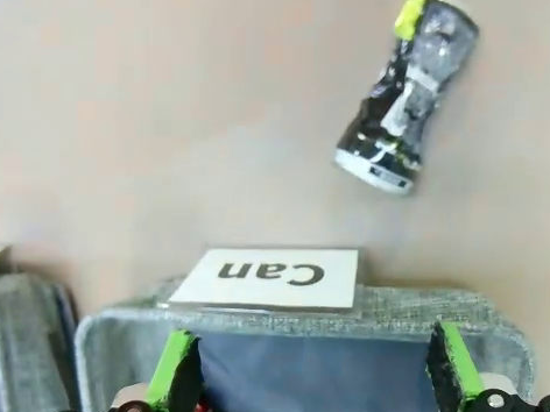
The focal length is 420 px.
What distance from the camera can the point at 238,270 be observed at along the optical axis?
28.2cm

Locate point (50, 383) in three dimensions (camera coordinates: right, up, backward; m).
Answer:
(-0.188, -0.141, -0.294)

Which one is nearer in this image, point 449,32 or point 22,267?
point 449,32

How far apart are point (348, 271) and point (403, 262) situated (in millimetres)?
49

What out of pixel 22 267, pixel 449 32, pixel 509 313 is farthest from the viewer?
pixel 22 267

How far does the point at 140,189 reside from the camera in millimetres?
335

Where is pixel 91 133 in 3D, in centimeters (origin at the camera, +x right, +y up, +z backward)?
(-16.1, 6.6, -34.7)

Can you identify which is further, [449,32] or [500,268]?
[500,268]

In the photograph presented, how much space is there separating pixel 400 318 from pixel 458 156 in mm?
130

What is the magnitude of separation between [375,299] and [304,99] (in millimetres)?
153

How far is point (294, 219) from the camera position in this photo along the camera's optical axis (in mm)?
306

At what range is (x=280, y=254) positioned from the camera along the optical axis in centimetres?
30.0

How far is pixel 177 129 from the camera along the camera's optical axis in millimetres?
328

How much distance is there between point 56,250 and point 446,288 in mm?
333

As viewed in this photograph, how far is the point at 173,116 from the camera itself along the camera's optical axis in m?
0.329

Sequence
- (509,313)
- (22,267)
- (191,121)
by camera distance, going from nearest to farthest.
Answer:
(509,313) < (191,121) < (22,267)

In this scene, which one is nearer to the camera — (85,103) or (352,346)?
(352,346)

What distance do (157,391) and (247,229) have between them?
205 mm

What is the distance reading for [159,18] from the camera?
33.4 centimetres

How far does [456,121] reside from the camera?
0.280 m

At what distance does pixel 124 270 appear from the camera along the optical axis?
1.108ft

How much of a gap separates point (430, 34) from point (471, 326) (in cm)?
17.5

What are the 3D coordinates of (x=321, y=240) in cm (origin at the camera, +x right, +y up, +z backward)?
(3.3, -2.4, -30.2)
